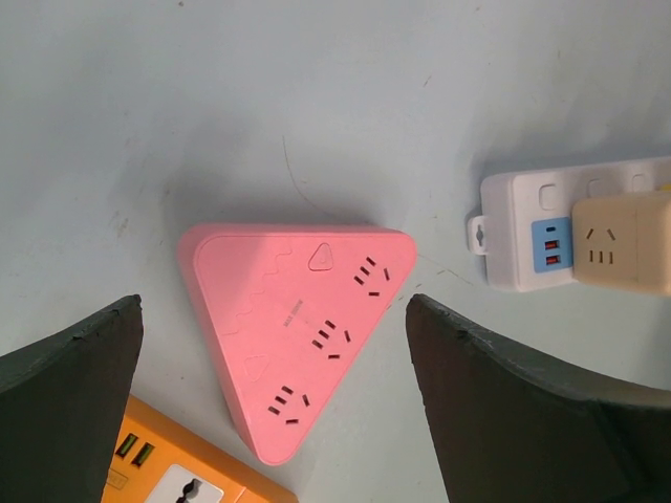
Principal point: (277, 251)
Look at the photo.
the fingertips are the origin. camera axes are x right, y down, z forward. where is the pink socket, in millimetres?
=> (12, 26, 88)
